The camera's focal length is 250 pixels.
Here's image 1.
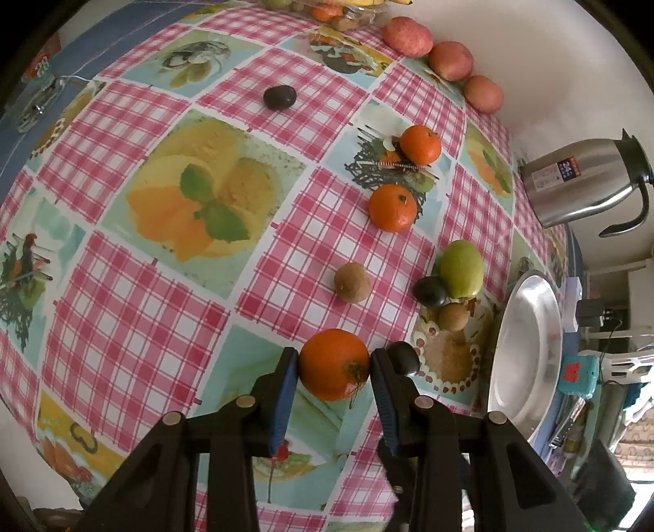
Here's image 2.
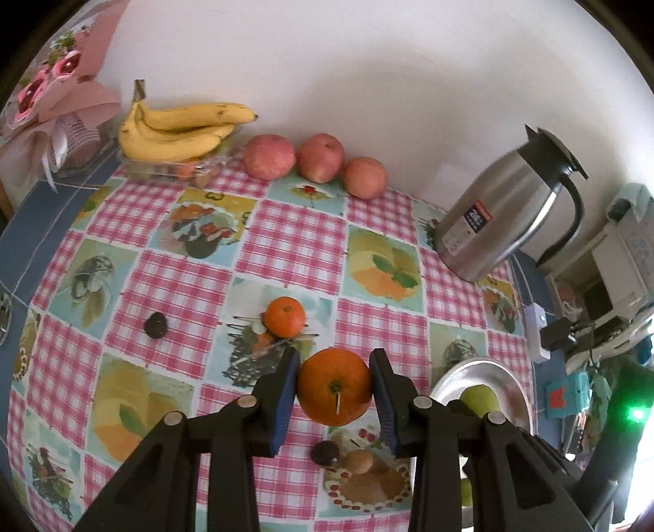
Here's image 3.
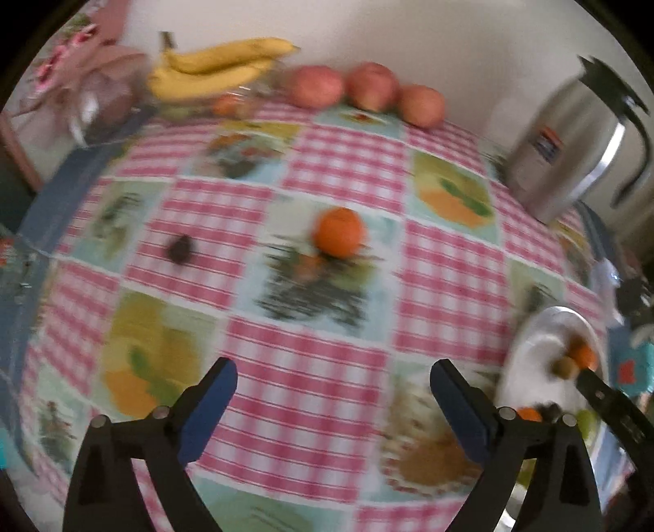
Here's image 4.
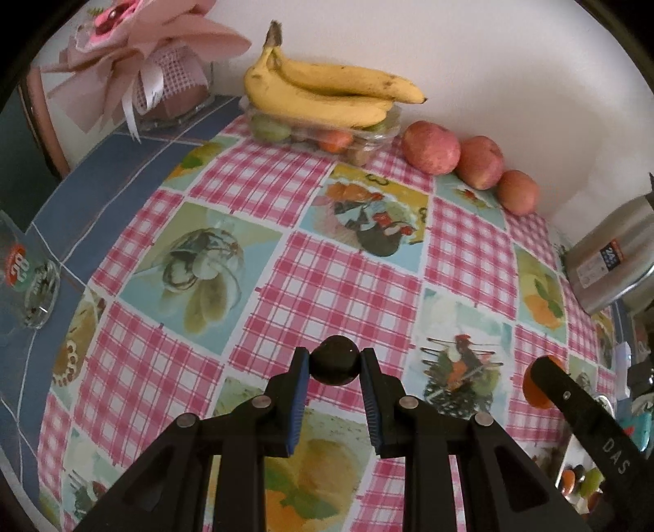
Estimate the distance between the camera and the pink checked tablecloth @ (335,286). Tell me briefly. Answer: Its depth is about 20.1 cm.
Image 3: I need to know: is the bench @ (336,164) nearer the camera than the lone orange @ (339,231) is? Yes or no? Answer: no
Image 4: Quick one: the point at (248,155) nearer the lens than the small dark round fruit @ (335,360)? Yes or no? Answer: no
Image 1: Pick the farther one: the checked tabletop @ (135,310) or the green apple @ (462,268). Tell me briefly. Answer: The green apple is further away.
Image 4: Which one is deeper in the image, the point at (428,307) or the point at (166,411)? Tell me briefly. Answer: The point at (428,307) is more distant.
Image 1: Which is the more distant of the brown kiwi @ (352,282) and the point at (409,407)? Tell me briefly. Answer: Probably the brown kiwi @ (352,282).
